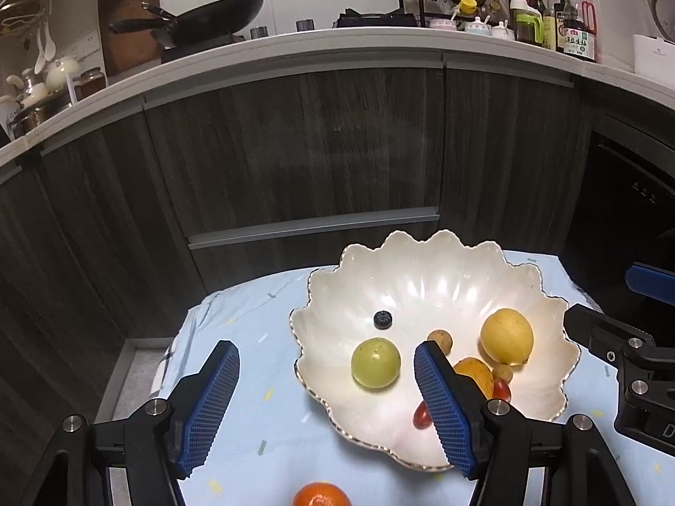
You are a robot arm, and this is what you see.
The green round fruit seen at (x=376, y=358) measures 4.5 cm across.
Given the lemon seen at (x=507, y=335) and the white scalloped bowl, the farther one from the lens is the white scalloped bowl.
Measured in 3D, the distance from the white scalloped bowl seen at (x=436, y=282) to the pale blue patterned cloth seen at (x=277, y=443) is 26.0 cm.
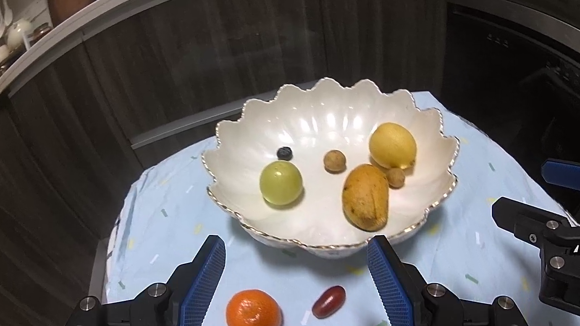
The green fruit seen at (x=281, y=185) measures 4.6 cm across.
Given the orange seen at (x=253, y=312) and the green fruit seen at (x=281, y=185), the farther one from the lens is the green fruit.
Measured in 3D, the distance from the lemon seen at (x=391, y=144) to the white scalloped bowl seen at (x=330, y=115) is 12.7 cm.
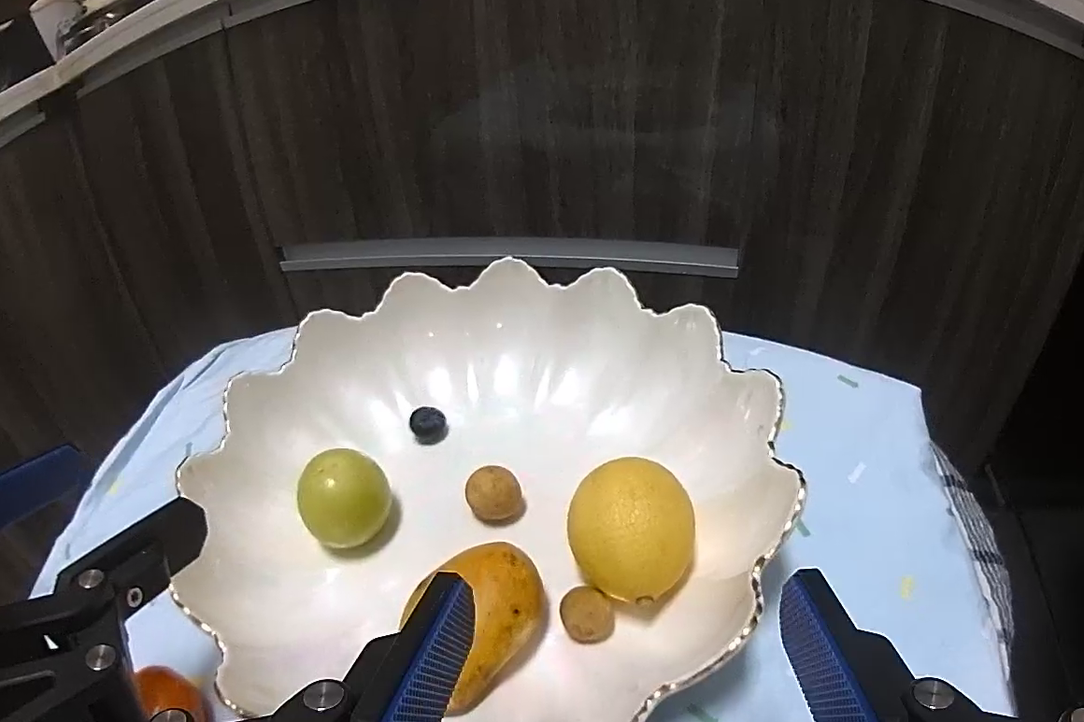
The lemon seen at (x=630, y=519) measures 5.2 cm across.
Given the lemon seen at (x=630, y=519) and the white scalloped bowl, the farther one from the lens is the white scalloped bowl.
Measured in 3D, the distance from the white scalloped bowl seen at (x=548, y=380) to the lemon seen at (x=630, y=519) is 13.7 cm.
